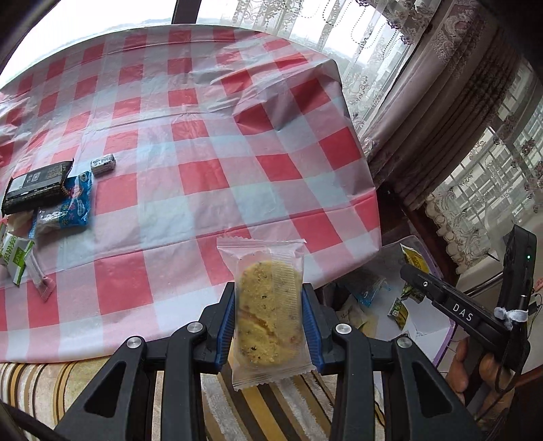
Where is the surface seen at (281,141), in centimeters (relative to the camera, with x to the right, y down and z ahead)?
(2.2, -15.5, 32.2)

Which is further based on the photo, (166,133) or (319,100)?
(319,100)

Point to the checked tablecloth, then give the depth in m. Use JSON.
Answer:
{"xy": [210, 141], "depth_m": 0.284}

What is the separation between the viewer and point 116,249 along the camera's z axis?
168mm

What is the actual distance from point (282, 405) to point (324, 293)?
27.3 cm

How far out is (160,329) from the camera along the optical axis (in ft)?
0.480

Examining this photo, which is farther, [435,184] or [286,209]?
[435,184]

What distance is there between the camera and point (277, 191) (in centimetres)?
26.8

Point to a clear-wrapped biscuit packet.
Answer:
(266, 313)

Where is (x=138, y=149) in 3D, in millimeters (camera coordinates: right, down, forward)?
(-183, -121, 239)

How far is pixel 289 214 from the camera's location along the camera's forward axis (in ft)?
0.835

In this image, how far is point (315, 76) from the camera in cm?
27.4

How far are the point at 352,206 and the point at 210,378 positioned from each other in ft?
0.936

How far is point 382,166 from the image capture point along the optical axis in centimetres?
100.0

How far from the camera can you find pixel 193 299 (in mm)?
172

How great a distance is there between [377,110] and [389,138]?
21.2 cm

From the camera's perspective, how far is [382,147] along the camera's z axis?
0.916 m

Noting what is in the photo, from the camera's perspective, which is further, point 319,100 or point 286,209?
point 319,100

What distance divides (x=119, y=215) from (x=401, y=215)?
1.935 metres
